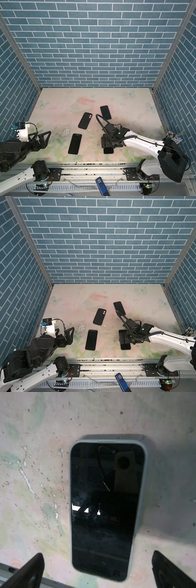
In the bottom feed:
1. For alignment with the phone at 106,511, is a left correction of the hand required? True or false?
False
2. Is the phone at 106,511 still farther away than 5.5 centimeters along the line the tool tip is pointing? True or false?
False
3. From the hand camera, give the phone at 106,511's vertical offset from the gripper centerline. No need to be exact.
Just 2 centimeters up.
